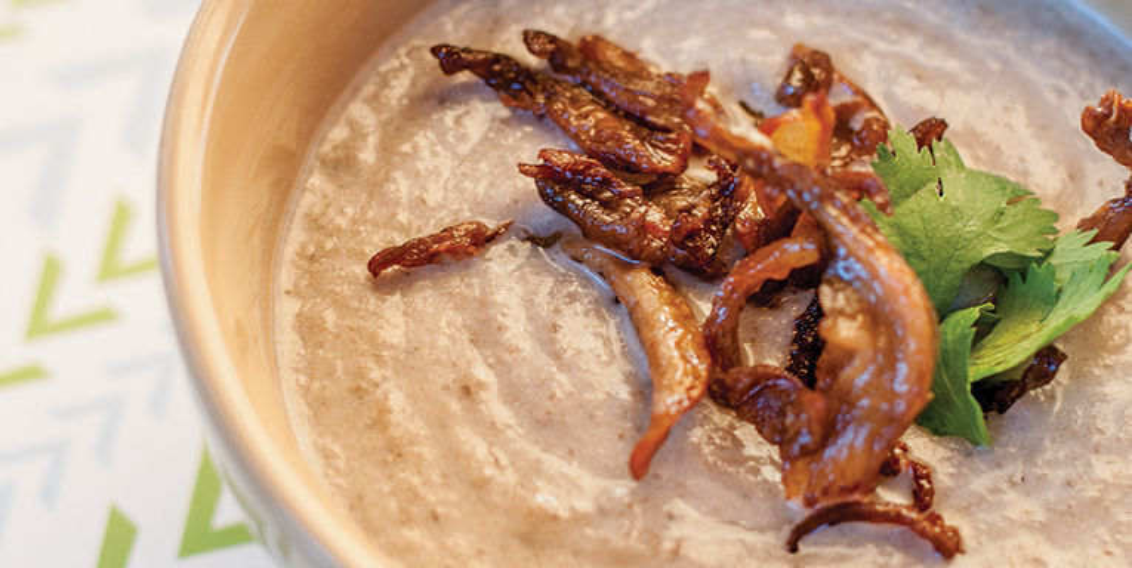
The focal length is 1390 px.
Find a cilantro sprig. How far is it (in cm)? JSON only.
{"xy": [999, 240], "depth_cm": 16.7}
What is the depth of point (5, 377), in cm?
19.4
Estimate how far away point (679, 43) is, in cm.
19.7
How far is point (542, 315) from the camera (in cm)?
16.4
